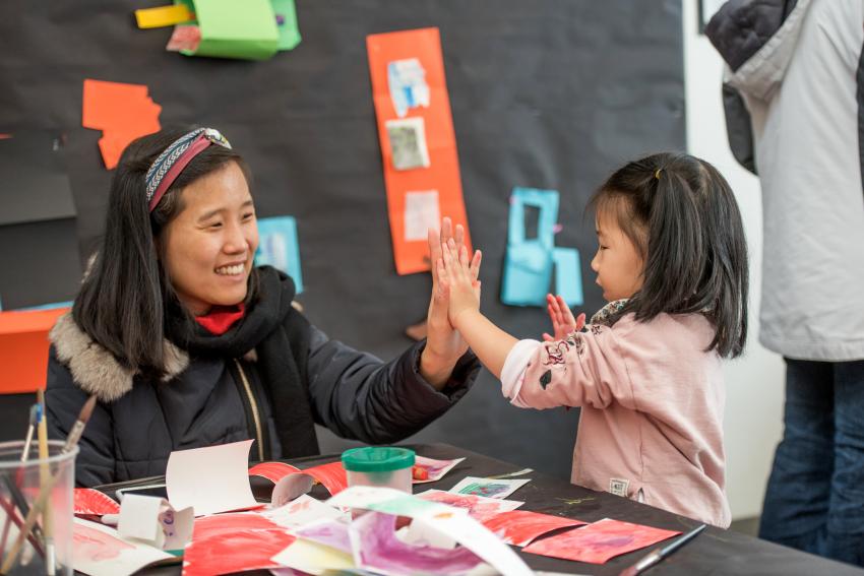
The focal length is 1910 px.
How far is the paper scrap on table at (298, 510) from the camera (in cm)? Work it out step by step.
Endpoints: (261, 513), (346, 517)
Real size ~ 10.0 cm
Size in the image = sqrt((346 - 261)**2 + (517 - 513)**2) = 85 px
Distance = focal length * real size / size in the image = 1910 * 10.0 / 85 = 224.7 cm
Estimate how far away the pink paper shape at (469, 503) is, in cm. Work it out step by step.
Endpoints: (417, 494), (517, 508)
Real size ~ 11.9 cm
Size in the image = sqrt((517 - 417)**2 + (508 - 494)**2) = 101 px
Distance = focal length * real size / size in the image = 1910 * 11.9 / 101 = 225.0 cm
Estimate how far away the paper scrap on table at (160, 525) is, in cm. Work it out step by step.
Endpoints: (119, 510), (192, 533)
Real size ~ 8.6 cm
Size in the image = sqrt((192 - 119)**2 + (533 - 510)**2) = 77 px
Distance = focal length * real size / size in the image = 1910 * 8.6 / 77 = 213.3 cm
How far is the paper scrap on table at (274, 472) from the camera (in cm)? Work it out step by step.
Endpoints: (248, 471), (300, 471)
Real size ~ 6.4 cm
Size in the image = 300 - 248 = 52 px
Distance = focal length * real size / size in the image = 1910 * 6.4 / 52 = 235.1 cm
